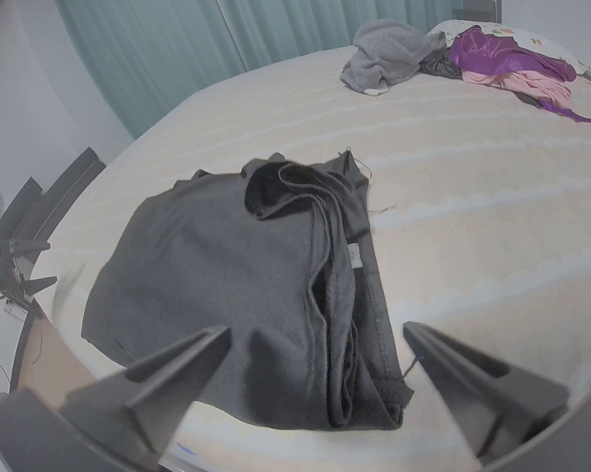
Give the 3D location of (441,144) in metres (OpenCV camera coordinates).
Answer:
(0.160, -0.099, 0.185)

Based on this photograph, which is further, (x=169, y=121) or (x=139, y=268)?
(x=169, y=121)

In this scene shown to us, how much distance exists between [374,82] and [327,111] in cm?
10.6

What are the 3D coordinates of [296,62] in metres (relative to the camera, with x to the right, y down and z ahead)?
(-0.008, -0.780, 0.770)

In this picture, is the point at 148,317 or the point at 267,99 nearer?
the point at 148,317

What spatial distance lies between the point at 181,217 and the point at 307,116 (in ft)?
0.828

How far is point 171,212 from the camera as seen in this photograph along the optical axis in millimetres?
216

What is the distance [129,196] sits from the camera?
1.227 ft

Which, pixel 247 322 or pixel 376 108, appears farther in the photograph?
pixel 376 108

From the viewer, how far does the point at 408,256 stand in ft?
0.436

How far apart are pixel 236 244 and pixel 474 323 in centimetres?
16.9

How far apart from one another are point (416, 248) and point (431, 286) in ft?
0.097

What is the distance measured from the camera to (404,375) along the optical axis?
0.091 meters

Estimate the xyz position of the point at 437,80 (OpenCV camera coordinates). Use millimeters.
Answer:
(280, -309, 297)

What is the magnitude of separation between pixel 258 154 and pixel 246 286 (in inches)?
8.22

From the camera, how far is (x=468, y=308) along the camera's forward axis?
0.098 meters

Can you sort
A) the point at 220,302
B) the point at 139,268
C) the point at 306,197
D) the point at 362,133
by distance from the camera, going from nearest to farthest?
the point at 220,302 < the point at 306,197 < the point at 139,268 < the point at 362,133

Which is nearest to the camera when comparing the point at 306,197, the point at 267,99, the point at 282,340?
the point at 282,340

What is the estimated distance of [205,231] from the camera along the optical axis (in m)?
0.181

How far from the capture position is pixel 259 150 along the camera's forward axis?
28.9 centimetres

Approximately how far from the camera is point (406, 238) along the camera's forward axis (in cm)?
14.2

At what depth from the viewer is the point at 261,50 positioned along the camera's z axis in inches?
45.78

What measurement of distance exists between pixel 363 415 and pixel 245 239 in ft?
0.446
